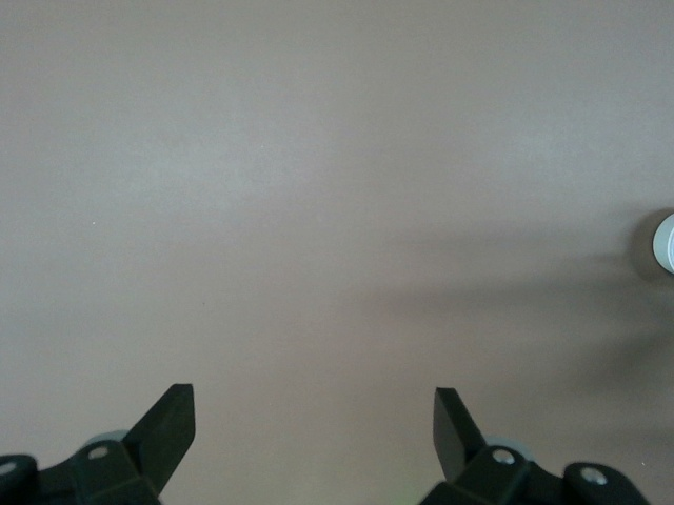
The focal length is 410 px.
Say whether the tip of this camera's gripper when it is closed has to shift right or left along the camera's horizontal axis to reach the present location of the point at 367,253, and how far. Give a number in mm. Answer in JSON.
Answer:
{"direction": "right", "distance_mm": 51}

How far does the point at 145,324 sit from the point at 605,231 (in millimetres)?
723

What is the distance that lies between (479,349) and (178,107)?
58.6 centimetres

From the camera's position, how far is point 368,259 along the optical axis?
2.044ft

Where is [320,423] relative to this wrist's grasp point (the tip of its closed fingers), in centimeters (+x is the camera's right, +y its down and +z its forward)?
(-2.1, 20.7, 49.4)

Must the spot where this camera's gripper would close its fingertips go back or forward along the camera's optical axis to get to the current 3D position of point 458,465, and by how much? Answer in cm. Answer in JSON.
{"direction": "back", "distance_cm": 4.4}

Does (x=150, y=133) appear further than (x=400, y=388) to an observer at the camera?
No

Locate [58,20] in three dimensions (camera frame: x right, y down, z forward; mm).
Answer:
(-403, -338, 579)

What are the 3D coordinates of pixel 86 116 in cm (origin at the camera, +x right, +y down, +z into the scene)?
(-37.4, -20.8, 59.7)

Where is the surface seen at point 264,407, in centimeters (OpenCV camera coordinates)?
(-12.1, 24.3, 65.6)

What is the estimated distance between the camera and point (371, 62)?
58.5 centimetres

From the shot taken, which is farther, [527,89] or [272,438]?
[272,438]

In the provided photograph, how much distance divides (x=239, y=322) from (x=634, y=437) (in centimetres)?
66.2

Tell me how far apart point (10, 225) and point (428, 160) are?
2.108 ft

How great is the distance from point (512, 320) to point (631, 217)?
235 millimetres

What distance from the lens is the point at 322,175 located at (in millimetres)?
607

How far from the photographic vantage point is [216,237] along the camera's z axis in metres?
0.620

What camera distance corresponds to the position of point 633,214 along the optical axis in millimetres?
611

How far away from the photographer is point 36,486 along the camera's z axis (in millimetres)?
102

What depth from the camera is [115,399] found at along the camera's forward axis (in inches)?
25.81

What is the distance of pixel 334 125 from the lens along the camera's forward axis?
1.961 feet

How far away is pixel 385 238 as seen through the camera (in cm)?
61.9

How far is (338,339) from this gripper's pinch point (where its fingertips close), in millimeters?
480

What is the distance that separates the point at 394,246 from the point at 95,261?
46.1 centimetres
